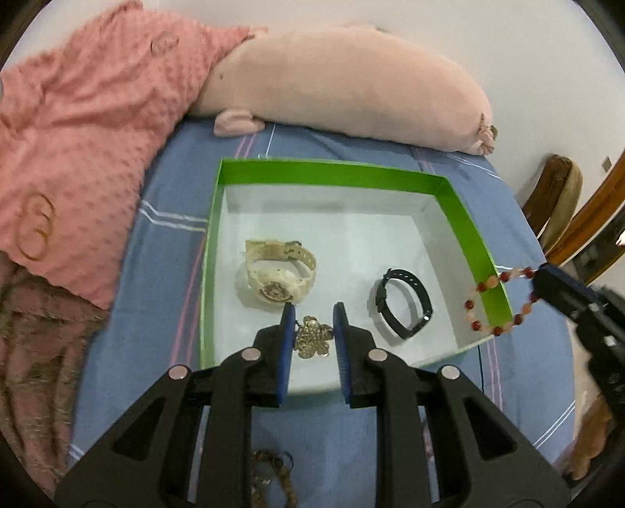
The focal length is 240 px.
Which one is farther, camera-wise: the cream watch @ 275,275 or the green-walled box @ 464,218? My answer is the green-walled box.
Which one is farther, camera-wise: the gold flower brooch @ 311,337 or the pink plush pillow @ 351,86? My answer is the pink plush pillow.
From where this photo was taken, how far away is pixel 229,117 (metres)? That's 0.324 m.
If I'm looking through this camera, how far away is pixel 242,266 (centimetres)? Somewhere near 23.4 cm.
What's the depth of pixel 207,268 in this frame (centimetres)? Depth: 15.3 cm.
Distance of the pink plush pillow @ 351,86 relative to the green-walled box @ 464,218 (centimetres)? About 26.6 cm, straight-line.
